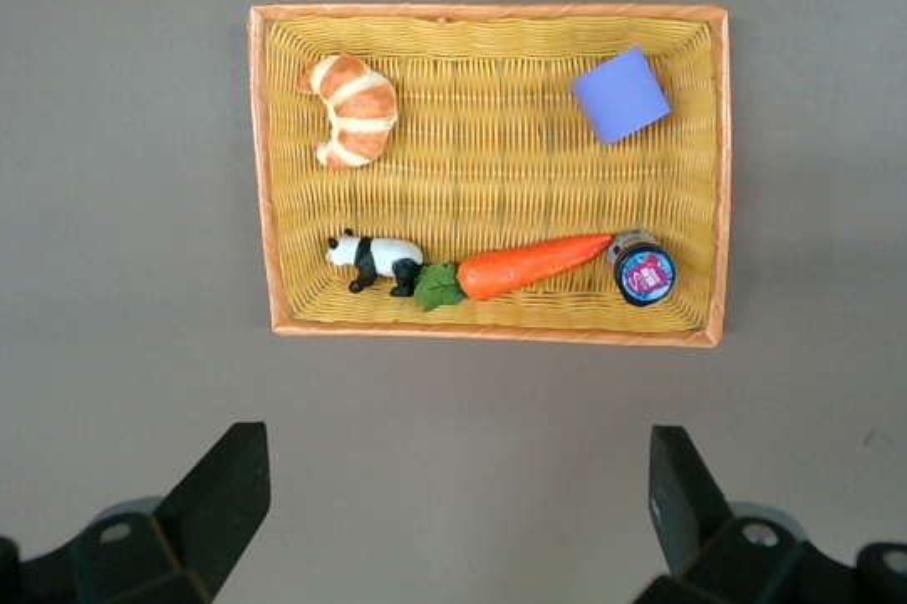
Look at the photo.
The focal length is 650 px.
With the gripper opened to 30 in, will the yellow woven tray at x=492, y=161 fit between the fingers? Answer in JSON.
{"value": true}
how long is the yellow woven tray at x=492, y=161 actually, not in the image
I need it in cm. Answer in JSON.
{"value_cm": 39.6}
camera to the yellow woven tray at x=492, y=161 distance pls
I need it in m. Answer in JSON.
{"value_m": 0.602}
